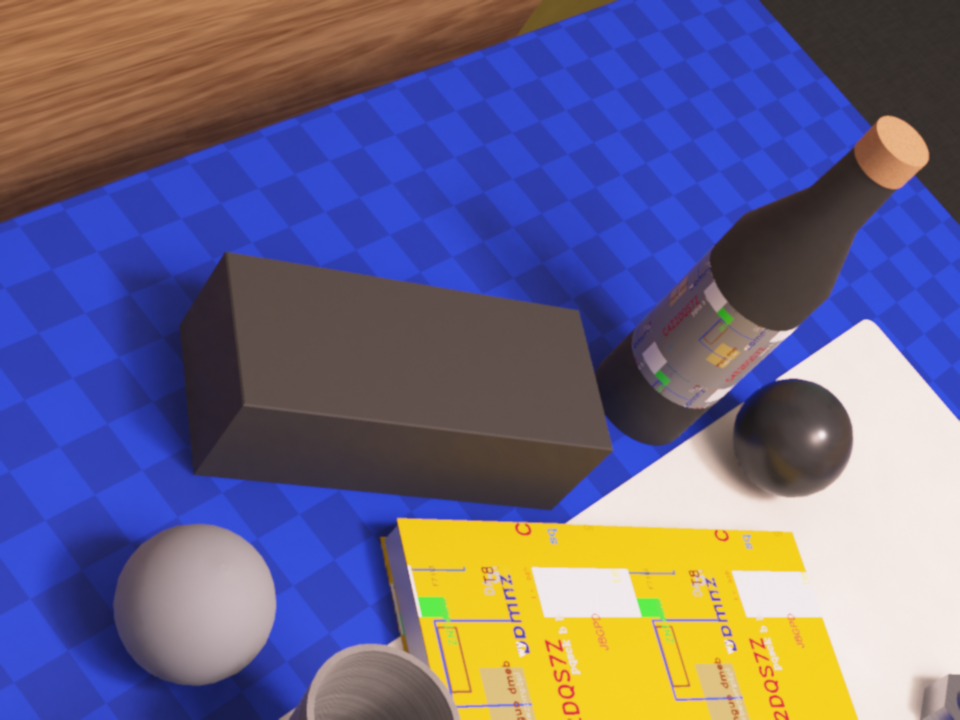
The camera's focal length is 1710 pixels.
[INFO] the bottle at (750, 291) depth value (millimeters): 847
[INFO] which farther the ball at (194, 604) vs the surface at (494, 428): surface at (494, 428)
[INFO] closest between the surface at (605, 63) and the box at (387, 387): box at (387, 387)
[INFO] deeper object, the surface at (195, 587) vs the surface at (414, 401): surface at (414, 401)
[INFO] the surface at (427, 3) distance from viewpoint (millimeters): 1241
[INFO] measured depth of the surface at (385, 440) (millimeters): 790
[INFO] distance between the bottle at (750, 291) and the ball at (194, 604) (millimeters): 327
